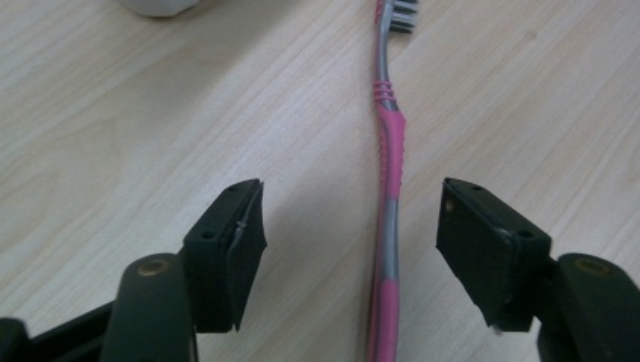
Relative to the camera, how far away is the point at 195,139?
138 mm

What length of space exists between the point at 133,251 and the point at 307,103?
94 millimetres

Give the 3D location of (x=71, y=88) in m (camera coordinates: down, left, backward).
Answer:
(-0.039, 0.104, -0.136)

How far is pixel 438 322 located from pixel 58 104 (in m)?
0.182

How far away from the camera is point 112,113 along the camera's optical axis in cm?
13.6

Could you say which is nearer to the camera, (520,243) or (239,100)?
(520,243)

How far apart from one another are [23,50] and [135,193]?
3.06 inches

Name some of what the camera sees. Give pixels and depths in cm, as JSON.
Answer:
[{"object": "pink toothbrush", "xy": [388, 227], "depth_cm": 13.4}]

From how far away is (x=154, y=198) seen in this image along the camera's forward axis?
5.22 inches

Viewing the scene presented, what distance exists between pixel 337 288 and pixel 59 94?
141mm

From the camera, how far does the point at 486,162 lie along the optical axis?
0.488 ft

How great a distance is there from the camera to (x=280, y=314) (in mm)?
131

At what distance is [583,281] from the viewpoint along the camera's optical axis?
0.060 m

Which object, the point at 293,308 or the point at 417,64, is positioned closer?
the point at 293,308

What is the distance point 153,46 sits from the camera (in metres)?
0.142

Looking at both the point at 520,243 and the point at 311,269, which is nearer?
the point at 520,243

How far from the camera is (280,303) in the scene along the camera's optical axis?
131mm

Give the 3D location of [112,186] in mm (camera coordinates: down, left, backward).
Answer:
(2, 84, -132)
